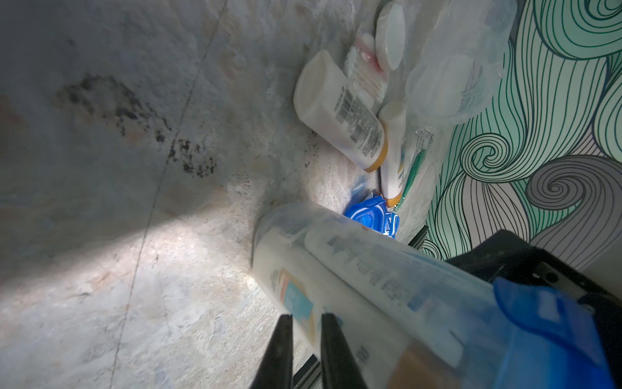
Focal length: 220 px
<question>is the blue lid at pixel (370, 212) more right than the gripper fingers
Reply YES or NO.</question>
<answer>YES</answer>
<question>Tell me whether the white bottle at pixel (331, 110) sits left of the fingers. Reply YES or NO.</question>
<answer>NO</answer>
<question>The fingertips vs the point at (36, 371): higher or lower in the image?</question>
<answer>higher</answer>
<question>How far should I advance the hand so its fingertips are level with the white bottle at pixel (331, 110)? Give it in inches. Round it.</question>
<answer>3 in</answer>
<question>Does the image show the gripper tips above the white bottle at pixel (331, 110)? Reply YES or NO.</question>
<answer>NO</answer>
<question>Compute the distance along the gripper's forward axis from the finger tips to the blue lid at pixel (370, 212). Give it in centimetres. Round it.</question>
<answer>16 cm</answer>
